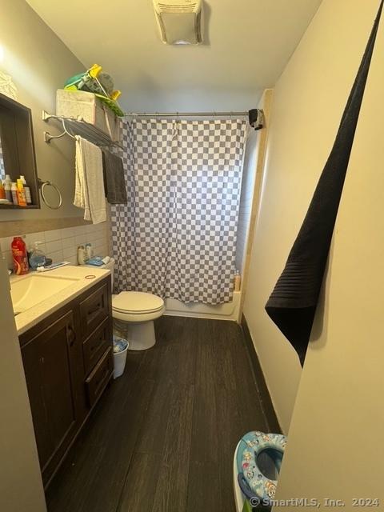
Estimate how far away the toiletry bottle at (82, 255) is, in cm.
163.2
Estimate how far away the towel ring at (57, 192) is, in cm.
127.1
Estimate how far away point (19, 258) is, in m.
1.112
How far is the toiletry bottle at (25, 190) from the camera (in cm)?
113.3
